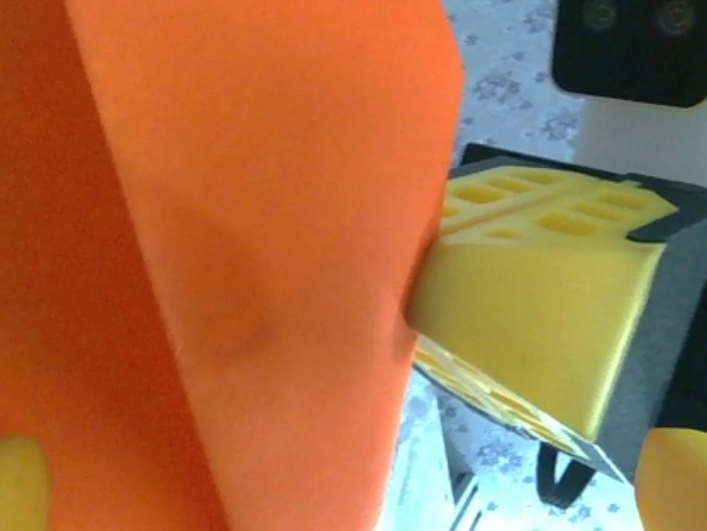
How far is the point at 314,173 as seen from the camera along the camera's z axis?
9.2 centimetres

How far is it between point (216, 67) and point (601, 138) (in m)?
0.14

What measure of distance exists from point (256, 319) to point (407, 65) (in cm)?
4.3

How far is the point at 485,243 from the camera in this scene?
0.11m

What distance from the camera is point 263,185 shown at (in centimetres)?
8.8

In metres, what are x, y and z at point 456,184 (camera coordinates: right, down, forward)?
(0.021, -0.017, 0.136)

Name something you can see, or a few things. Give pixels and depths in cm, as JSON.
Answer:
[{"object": "paper", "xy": [121, 151], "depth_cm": 7.8}]

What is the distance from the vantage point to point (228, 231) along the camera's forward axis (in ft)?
0.29

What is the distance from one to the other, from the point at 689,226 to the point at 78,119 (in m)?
0.10

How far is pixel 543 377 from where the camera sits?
4.24 inches

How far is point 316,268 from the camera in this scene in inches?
3.81

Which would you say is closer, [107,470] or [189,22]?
[189,22]

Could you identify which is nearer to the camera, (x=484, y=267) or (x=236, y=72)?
(x=236, y=72)

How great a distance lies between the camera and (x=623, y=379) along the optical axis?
0.365ft

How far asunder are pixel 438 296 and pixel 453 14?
26.33 inches

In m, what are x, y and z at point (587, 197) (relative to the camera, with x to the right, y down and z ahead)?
(0.047, -0.014, 0.134)

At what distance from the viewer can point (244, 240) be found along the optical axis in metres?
0.09
